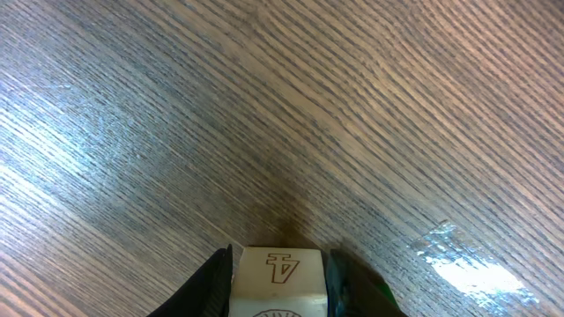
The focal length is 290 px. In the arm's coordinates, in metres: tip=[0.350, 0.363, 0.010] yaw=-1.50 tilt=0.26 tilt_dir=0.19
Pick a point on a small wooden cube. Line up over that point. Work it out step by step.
Small wooden cube: at (278, 289)
Spot straight below the gripper: (278, 262)
Gap right in the image ≈ 0.000 m
Gap up in the image ≈ -0.004 m
Image right, in the arm's axes = (cos(yaw), sin(yaw)) = (cos(-1.50), sin(-1.50)) = (0.071, -0.997)
Image up, in the arm's axes = (-sin(yaw), cos(yaw)) = (0.997, 0.071)
Move = gap right × image right + gap up × image up = 0.000 × (0.071, -0.997) + (-0.004) × (0.997, 0.071) = (-0.004, 0.000) m
Goal = tip + move = (0.350, 0.363) + (-0.004, 0.000) = (0.346, 0.363) m
Length of the move = √((-0.004)² + 0.000²) = 0.004 m
Lined up before moving (within 0.02 m)? 0.004 < 0.02, so yes
